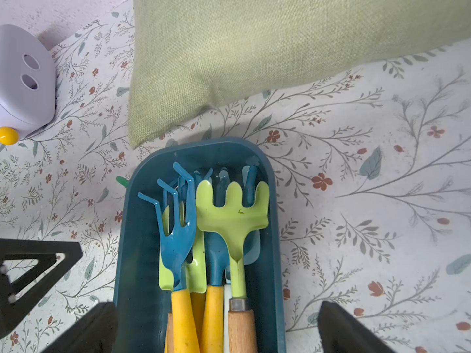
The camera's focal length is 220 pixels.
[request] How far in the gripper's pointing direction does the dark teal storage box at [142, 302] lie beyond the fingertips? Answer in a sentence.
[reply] Measured along the approach axis, the fingertips are short of the dark teal storage box at [142, 302] by 0.104 m.
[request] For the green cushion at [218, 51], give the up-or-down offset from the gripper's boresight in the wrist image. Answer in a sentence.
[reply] The up/down move of the end effector in its own frame that lines it up with the green cushion at [218, 51] is 0.105 m up.
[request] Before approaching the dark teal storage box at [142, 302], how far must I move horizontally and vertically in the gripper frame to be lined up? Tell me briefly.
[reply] Go 0.085 m to the left and 0.124 m down.
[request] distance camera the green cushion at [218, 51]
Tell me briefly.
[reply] The green cushion at [218, 51] sits 0.194 m from the camera.
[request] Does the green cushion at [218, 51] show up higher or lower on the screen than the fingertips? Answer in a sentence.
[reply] The green cushion at [218, 51] is higher in the camera image.
